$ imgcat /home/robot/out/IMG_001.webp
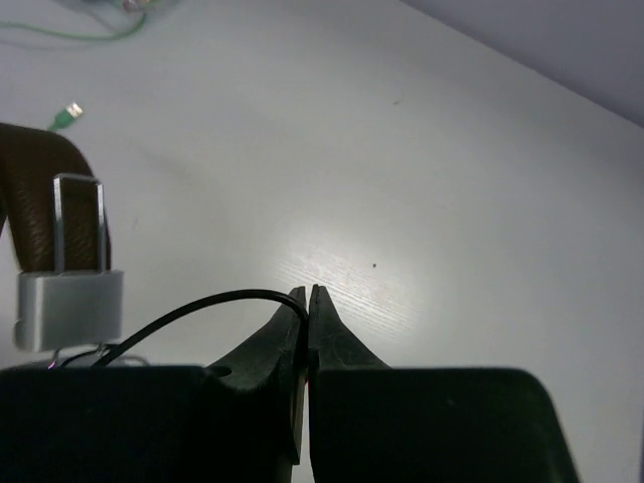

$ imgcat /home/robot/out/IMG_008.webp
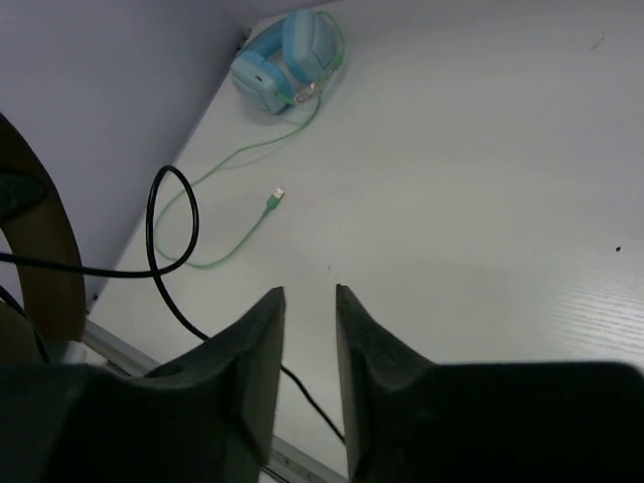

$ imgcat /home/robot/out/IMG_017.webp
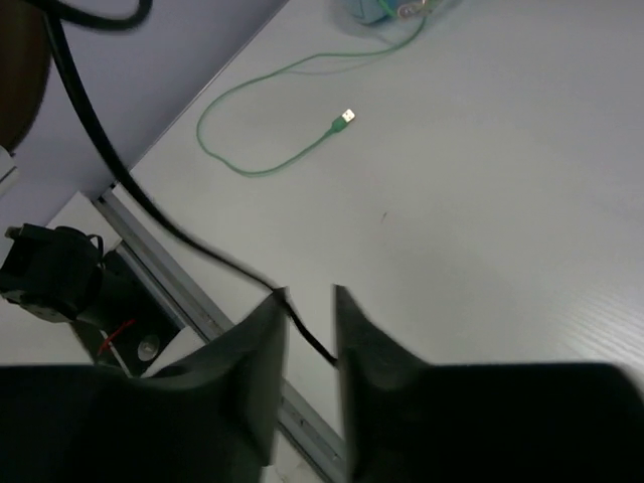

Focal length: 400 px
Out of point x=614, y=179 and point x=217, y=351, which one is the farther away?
point x=614, y=179
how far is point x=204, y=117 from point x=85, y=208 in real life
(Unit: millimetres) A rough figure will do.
244 mm
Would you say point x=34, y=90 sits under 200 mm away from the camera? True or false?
true
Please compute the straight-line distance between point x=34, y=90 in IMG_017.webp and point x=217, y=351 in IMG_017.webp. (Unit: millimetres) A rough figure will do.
108 mm
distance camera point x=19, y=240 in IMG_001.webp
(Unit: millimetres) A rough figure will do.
136 mm
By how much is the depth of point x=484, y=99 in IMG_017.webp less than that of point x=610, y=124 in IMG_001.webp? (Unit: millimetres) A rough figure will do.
209 mm
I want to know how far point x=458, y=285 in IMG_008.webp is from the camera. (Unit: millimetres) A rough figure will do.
384 mm
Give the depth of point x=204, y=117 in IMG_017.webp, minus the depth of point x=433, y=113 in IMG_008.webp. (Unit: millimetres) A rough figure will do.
128 mm
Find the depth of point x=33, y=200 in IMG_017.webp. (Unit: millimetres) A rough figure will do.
628 mm
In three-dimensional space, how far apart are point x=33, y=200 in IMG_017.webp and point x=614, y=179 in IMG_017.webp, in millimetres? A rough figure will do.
770 mm
